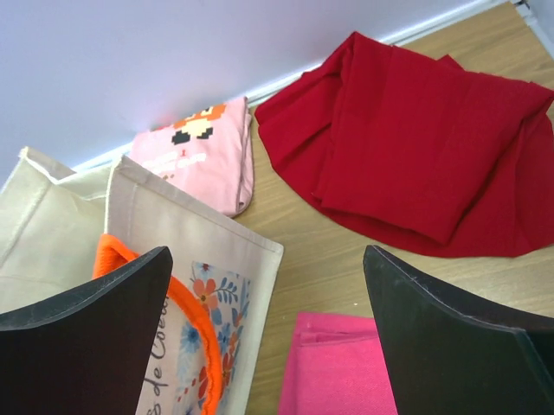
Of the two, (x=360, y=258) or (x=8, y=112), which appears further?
(x=8, y=112)

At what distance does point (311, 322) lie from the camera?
402 millimetres

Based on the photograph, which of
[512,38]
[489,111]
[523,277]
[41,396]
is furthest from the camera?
[512,38]

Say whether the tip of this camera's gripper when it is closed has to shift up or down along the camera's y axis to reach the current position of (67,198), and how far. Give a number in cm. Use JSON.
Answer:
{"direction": "up", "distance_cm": 3.0}

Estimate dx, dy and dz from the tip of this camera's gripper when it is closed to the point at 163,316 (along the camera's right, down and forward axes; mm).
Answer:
(-86, 66, 119)

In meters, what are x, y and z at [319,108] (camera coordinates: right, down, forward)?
(0.056, -0.140, 0.472)

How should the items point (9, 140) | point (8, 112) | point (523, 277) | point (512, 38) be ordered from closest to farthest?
1. point (523, 277)
2. point (512, 38)
3. point (8, 112)
4. point (9, 140)

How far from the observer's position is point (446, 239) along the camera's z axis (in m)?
0.36

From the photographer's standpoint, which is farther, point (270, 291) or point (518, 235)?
point (270, 291)

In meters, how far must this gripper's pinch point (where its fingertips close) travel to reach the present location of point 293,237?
0.31

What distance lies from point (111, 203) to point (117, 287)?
0.15 meters

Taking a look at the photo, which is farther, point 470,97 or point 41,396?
point 470,97

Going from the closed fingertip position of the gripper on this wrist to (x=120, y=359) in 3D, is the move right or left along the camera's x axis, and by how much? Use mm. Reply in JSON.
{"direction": "left", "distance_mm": 42}

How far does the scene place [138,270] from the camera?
116mm

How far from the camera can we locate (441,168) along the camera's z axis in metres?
0.38

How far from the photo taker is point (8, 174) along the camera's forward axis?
0.71 meters

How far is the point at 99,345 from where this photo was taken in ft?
0.30

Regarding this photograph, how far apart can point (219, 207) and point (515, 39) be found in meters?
0.46

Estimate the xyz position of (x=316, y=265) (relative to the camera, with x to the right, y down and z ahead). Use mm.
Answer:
(47, 72, 433)

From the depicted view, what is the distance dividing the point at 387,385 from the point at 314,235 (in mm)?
192

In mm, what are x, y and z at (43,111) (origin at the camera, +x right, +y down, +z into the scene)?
(-406, -168, 579)

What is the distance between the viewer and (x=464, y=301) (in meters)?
0.08

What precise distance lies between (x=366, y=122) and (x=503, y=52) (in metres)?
0.20

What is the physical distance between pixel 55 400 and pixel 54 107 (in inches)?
25.15

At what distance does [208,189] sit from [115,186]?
28.8 centimetres

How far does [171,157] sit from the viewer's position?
0.58 metres

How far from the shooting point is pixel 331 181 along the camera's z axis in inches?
17.10
